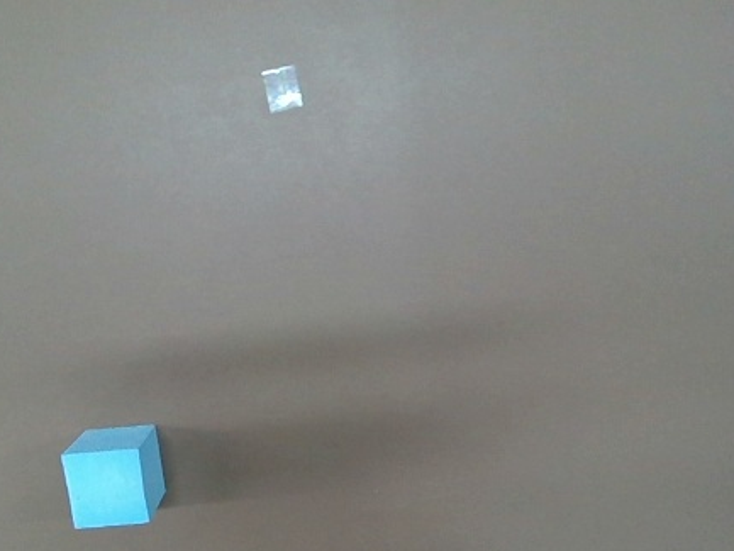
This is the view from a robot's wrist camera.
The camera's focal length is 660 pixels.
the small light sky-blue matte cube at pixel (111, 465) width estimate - 7.3 cm
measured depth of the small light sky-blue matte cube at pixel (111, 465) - 49.6 cm
